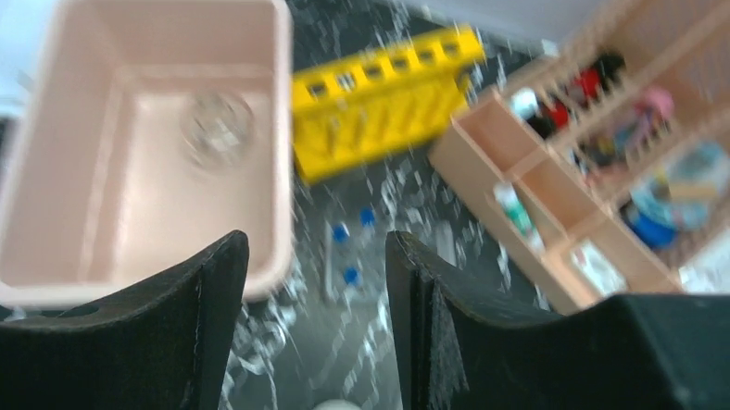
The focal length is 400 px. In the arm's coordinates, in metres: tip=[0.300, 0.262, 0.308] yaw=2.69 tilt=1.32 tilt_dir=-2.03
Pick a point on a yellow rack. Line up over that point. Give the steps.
Yellow rack: pixel (376, 100)
Spot straight below the gripper: (321, 330)
Offset right in the image ≈ 0.058 m
Offset up in the image ≈ 0.224 m
Image right, in the arm's axes = (cos(yaw), sin(yaw)) = (cos(2.69), sin(2.69)) = (-0.900, 0.436)
Image up, in the arm's axes = (-sin(yaw), cos(yaw)) = (-0.436, -0.900)
Move = offset right × image right + offset up × image up = 0.058 × (-0.900, 0.436) + 0.224 × (-0.436, -0.900) = (-0.150, -0.176) m
New position = tip + move = (0.300, 0.262) + (-0.150, -0.176) = (0.150, 0.086) m
Distance to move = √((-0.150)² + (-0.176)²) = 0.231 m
Lined up before the move (within 0.02 m)? 0.231 ≥ 0.02, so no
